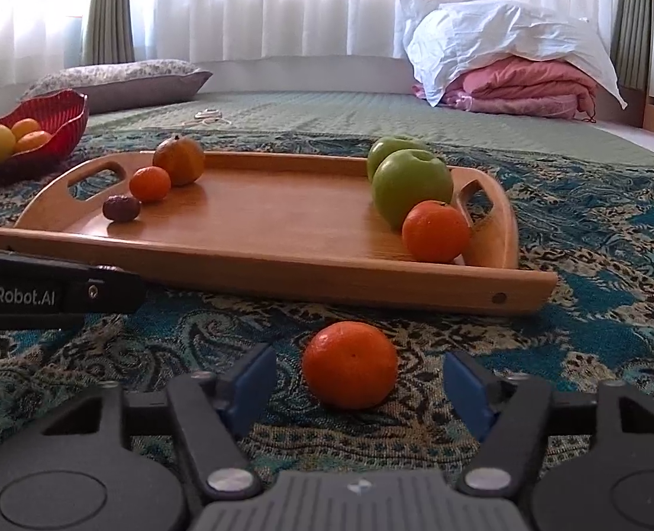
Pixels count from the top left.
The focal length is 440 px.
<question>Compute the depth of the patterned cloth at (633, 296) in camera coordinates.</question>
<answer>Approximately 22.4 cm.</answer>
<question>What's the z-distance of the loose mandarin at (350, 364) from the camera?</question>
<answer>Approximately 15.7 cm.</answer>
<question>please estimate depth for the spot at pixel (415, 400)</question>
<answer>Approximately 16.8 cm.</answer>
<question>50 cm: is the spot at pixel (65, 75) farther than that from the camera?</question>
<answer>Yes.</answer>
<question>Please tell me whether the spot at pixel (574, 478) or the spot at pixel (71, 80) is farther from the camera.</question>
<answer>The spot at pixel (71, 80).</answer>
<question>Q: distance between the patterned cloth at (633, 296) and the spot at pixel (580, 371)?</question>
<answer>Approximately 9.5 cm.</answer>
<question>Between the spot at pixel (580, 371) and the spot at pixel (308, 90), which is nearer the lens?</question>
<answer>The spot at pixel (580, 371).</answer>
